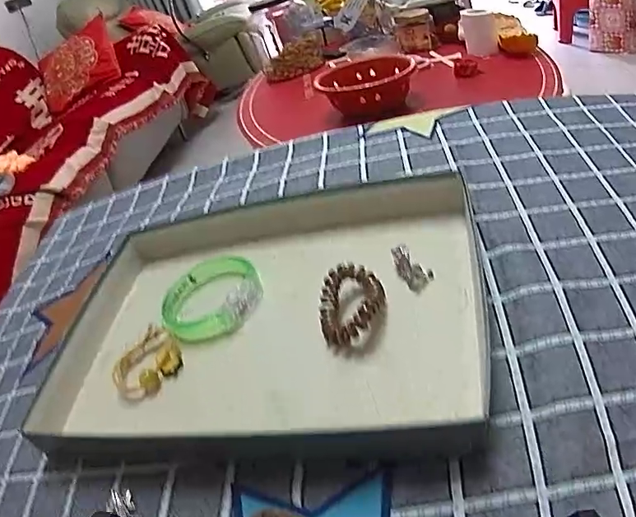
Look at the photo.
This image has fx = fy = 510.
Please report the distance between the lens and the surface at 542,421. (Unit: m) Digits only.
0.219
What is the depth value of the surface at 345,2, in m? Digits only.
1.268
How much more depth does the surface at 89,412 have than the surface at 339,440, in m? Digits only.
0.102
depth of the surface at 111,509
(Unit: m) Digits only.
0.250
